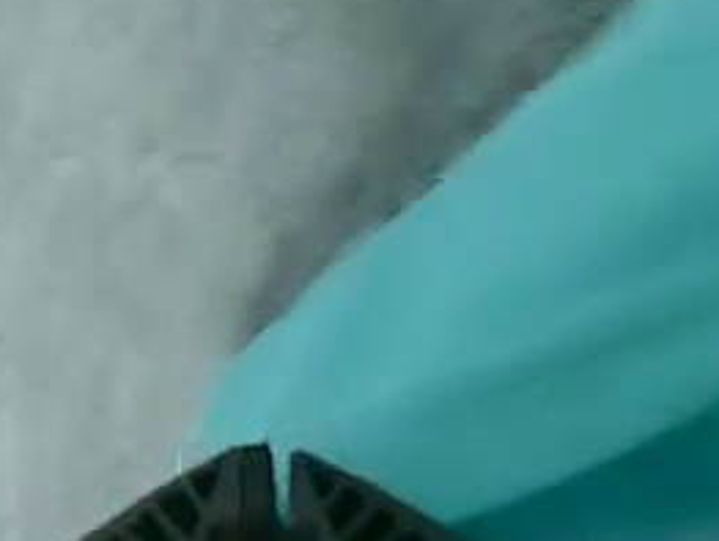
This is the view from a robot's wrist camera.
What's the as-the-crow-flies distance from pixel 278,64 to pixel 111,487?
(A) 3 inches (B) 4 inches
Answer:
B
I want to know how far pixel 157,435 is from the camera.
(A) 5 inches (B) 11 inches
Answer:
B
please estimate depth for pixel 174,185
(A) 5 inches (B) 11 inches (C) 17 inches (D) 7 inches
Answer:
B
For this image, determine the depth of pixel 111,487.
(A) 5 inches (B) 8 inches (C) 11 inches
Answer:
C
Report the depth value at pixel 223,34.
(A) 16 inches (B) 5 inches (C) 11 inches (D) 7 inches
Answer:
C
